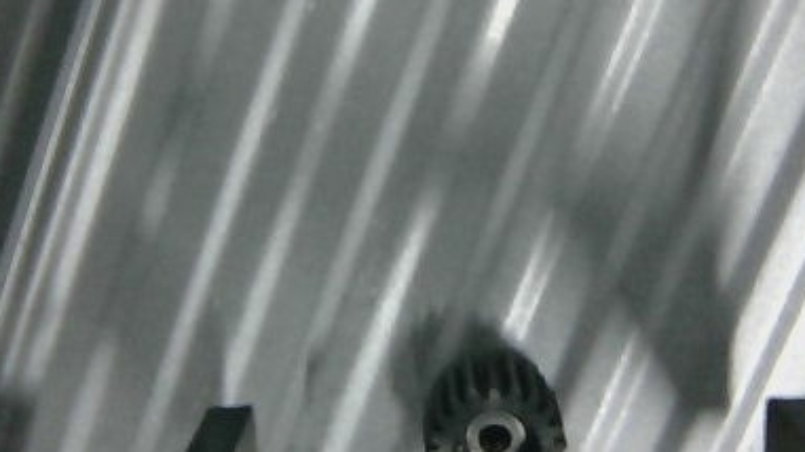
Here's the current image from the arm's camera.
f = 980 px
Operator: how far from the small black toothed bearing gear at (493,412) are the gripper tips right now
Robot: Something like 0.015 m.
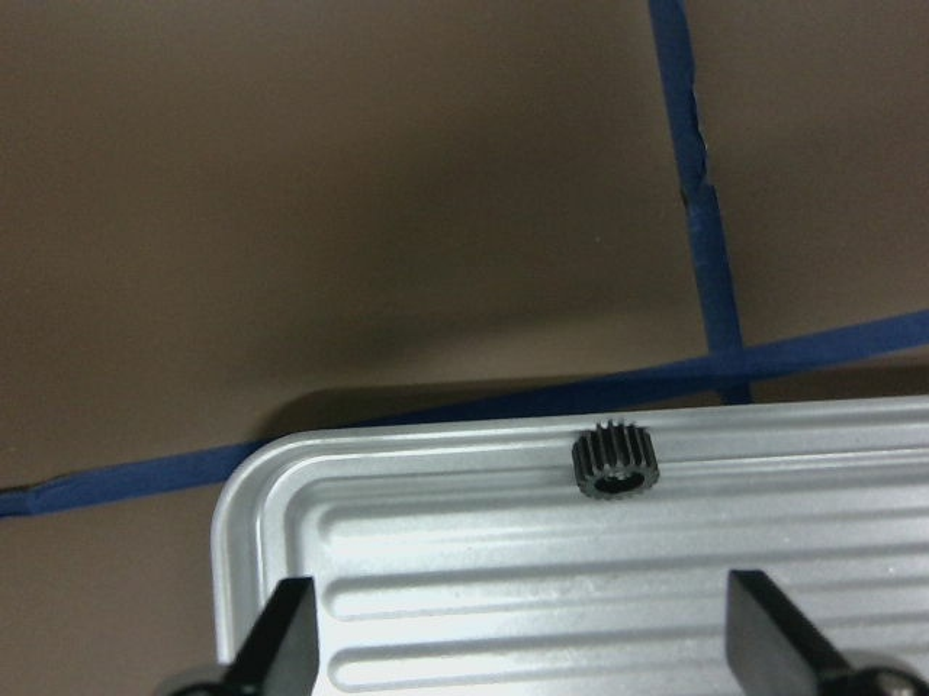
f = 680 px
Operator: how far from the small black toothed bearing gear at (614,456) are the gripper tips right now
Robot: Something like 0.042 m.
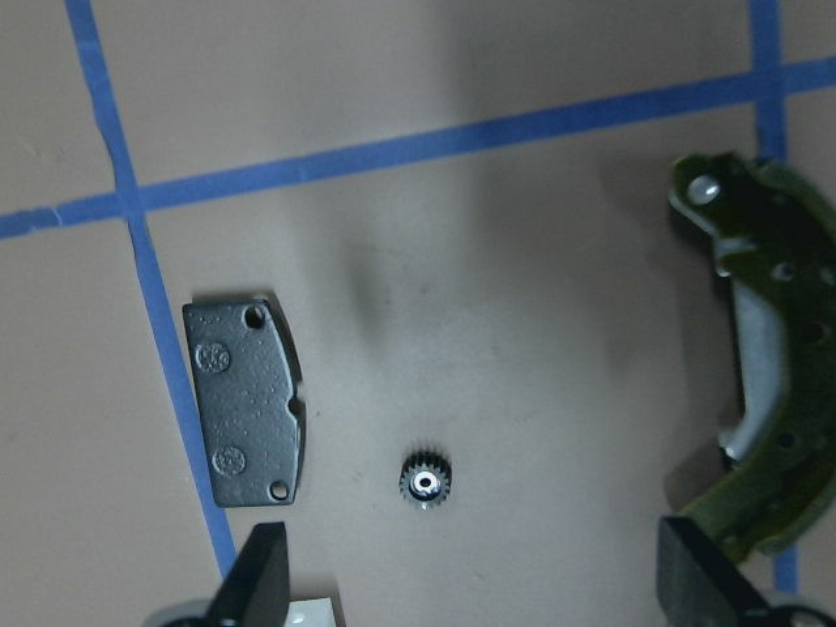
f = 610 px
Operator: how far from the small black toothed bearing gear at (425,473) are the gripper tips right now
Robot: Something like 0.089 m.
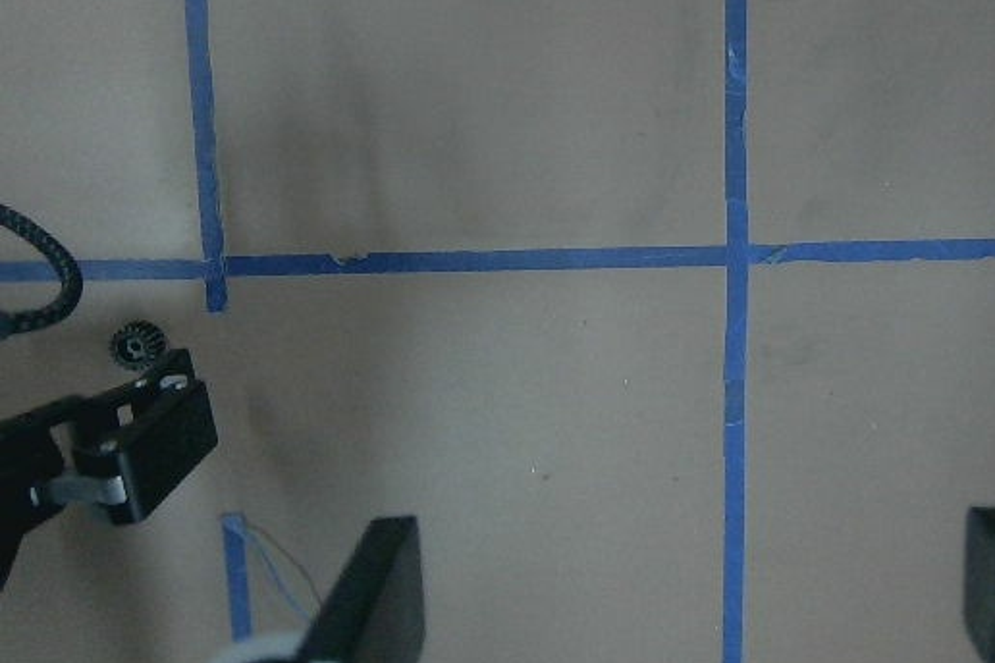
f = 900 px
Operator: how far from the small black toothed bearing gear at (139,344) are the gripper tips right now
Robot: Something like 0.355 m.
